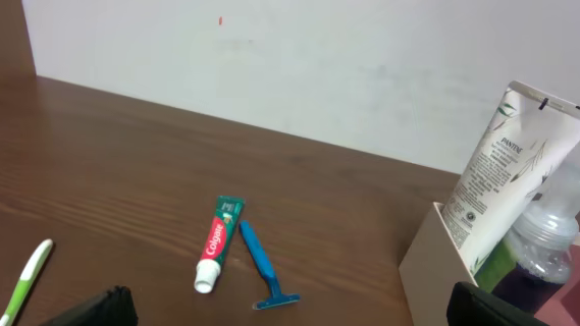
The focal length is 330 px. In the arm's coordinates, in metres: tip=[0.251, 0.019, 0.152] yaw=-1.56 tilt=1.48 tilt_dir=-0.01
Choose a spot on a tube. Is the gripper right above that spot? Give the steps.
Tube: at (511, 174)
Where the gripper would land: below the picture
Offset right in the picture ~ 0.175 m
Offset up in the picture ~ 0.150 m
Picture right, in the arm's axes = (cos(yaw), sin(yaw)) = (cos(-1.56), sin(-1.56)) = (0.011, -1.000)
Picture up, in the arm's axes = (-sin(yaw), cos(yaw)) = (1.000, 0.011)
Move = offset right * picture right + offset up * picture up = 0.175 * (0.011, -1.000) + 0.150 * (1.000, 0.011) = (0.152, -0.173) m
New position = tip + move = (0.251, 0.019) + (0.152, -0.173) = (0.403, -0.154) m
Distance to move = sqrt(0.152**2 + (-0.173)**2) = 0.230 m
Lined up (within 0.02 m)? 0.230 >= 0.02, so no
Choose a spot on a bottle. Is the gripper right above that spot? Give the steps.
Bottle: at (545, 245)
Where the gripper would land: below the picture
Offset right in the picture ~ 0.216 m
Offset up in the picture ~ 0.129 m
Picture right, in the arm's axes = (cos(yaw), sin(yaw)) = (cos(-1.56), sin(-1.56)) = (0.011, -1.000)
Picture up, in the arm's axes = (-sin(yaw), cos(yaw)) = (1.000, 0.011)
Move = offset right * picture right + offset up * picture up = 0.216 * (0.011, -1.000) + 0.129 * (1.000, 0.011) = (0.131, -0.215) m
New position = tip + move = (0.251, 0.019) + (0.131, -0.215) = (0.382, -0.196) m
Distance to move = sqrt(0.131**2 + (-0.215)**2) = 0.252 m
Lined up (within 0.02 m)? 0.252 >= 0.02, so no
